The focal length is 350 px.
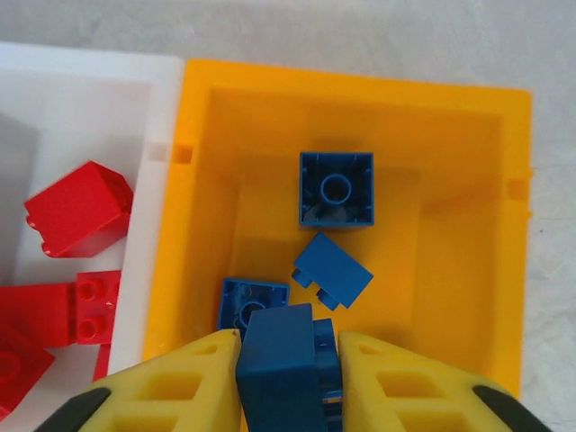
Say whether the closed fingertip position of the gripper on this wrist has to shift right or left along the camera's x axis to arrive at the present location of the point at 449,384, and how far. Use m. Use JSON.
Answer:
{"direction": "right", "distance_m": 0.028}

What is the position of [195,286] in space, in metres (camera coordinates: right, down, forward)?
(-0.033, 0.026, 0.131)

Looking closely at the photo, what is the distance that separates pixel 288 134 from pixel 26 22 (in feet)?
0.609

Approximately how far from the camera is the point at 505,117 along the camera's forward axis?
0.119 meters

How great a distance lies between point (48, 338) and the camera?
0.176 metres

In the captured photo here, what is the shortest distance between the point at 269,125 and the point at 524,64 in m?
0.157

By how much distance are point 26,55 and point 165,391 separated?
0.422 feet

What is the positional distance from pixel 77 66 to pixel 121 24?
0.350ft

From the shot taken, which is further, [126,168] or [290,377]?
[126,168]

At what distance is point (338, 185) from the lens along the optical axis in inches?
6.12

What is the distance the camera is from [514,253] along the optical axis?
0.114 metres

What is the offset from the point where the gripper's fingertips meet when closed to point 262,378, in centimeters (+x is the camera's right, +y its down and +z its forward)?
(-0.6, 0.0, -1.7)

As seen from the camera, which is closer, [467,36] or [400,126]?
[400,126]

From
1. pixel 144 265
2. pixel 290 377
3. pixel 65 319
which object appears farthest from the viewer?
pixel 65 319

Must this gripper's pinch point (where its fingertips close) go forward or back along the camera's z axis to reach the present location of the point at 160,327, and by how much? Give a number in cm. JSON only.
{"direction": "forward", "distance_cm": 2.1}

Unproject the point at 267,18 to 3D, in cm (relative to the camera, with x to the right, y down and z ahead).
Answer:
(-0.9, -11.7, 20.6)

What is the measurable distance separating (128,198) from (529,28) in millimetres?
242

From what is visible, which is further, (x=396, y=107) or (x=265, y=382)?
(x=396, y=107)

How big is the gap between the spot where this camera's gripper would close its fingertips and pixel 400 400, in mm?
39

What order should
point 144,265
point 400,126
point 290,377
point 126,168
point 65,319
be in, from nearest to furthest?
point 290,377 < point 144,265 < point 400,126 < point 65,319 < point 126,168

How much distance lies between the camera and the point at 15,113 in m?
0.175

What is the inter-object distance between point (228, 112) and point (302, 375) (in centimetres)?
10.1

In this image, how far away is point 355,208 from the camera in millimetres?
156

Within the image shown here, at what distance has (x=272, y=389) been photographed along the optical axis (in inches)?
3.02

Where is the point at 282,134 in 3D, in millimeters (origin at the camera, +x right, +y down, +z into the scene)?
(-1, -37, 158)

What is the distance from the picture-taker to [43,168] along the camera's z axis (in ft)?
0.659

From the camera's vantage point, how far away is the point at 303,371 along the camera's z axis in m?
0.075
